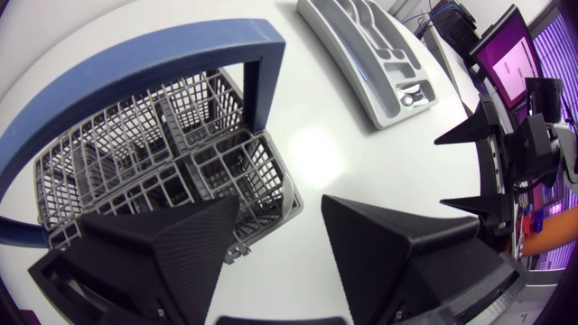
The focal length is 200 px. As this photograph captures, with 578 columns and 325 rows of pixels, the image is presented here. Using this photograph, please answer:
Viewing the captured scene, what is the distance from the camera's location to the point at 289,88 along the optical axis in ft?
1.045

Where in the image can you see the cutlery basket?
(135, 148)

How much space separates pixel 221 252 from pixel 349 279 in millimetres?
61

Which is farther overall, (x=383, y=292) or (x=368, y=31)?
(x=368, y=31)

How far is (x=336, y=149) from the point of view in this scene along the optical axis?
0.303 metres

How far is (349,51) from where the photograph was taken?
1.281 feet

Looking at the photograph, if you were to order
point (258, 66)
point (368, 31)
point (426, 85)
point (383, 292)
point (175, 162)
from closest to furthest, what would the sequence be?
point (383, 292)
point (258, 66)
point (175, 162)
point (426, 85)
point (368, 31)

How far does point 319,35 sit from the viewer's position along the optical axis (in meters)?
0.374

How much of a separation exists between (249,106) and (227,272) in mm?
202

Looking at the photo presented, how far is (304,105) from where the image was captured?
315 mm

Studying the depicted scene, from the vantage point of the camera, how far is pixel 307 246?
0.802 feet

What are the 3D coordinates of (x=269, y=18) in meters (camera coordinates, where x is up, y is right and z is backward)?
(0.272, -0.023, -0.371)

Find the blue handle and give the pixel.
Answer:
[180,45]

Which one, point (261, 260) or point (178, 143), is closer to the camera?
point (178, 143)

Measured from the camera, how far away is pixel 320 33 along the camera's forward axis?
0.369 meters

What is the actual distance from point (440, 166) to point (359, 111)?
256 millimetres

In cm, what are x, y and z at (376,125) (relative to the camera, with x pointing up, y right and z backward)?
(3.6, 16.0, -31.4)

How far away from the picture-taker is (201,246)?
65 millimetres

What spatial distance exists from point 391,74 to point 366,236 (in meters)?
0.451
